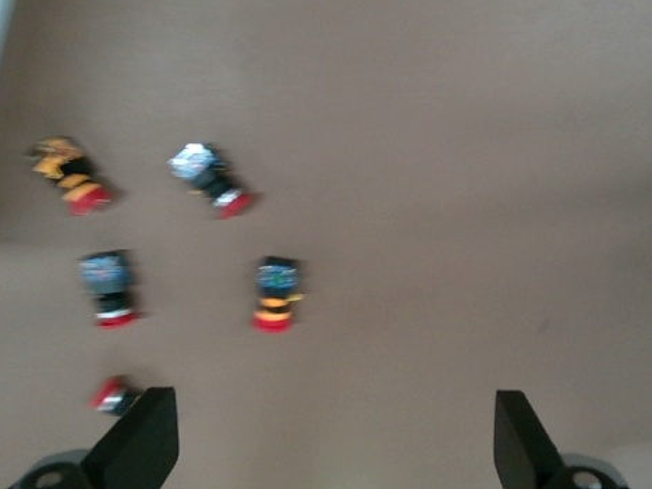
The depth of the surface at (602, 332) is 60 centimetres.
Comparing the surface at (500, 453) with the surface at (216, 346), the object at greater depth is the surface at (216, 346).
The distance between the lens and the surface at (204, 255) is 59 centimetres.
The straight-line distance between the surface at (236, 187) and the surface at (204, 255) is 9 centimetres.
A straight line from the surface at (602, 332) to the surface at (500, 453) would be 54 centimetres long.
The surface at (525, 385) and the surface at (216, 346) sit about 36 centimetres from each other.
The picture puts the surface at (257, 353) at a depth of 62 centimetres.
